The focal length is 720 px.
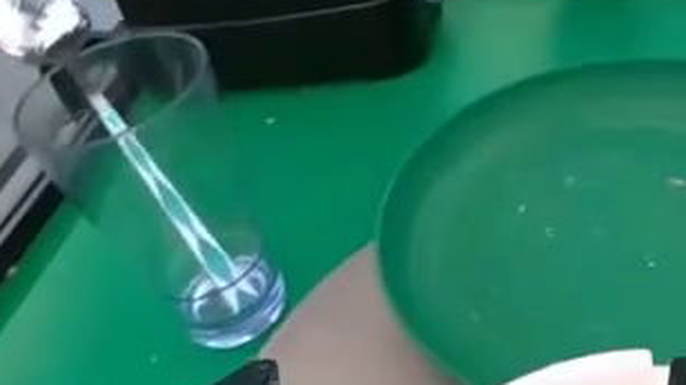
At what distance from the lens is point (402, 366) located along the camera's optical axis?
1.171 feet

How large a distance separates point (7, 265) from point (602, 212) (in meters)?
0.384

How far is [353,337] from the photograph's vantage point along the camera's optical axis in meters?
0.378

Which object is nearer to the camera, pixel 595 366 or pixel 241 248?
pixel 595 366

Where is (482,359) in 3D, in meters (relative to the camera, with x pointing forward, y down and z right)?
(0.332, 0.079, 0.066)

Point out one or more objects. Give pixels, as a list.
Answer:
- clear glass (148,194)

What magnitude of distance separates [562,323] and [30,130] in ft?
0.853

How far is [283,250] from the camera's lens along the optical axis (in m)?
0.445

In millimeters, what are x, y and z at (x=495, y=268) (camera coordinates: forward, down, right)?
(378, 41, 82)

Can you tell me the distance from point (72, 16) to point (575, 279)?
0.273m

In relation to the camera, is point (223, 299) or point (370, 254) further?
point (370, 254)

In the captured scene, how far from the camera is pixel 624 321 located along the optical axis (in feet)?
1.096

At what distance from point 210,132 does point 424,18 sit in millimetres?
278

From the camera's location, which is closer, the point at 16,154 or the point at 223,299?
the point at 223,299

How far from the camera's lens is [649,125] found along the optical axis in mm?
417

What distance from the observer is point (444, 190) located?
41.2cm

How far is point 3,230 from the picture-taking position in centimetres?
51.0

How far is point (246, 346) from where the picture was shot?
39.5 cm
